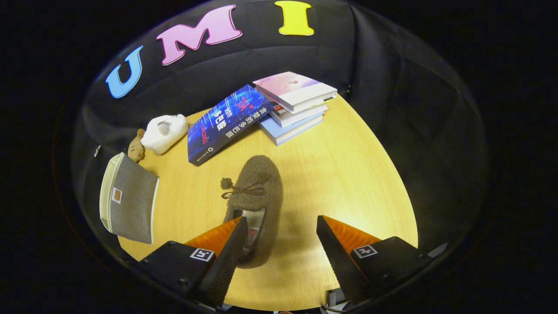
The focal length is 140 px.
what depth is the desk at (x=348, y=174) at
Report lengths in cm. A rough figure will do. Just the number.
28
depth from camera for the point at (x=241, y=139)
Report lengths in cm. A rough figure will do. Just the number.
40
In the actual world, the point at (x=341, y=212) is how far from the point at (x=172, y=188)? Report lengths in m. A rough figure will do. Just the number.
0.44
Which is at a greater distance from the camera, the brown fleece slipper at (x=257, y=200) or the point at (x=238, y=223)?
brown fleece slipper at (x=257, y=200)
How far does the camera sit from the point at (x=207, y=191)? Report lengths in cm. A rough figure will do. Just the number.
30
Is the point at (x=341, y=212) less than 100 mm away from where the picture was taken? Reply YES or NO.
NO.
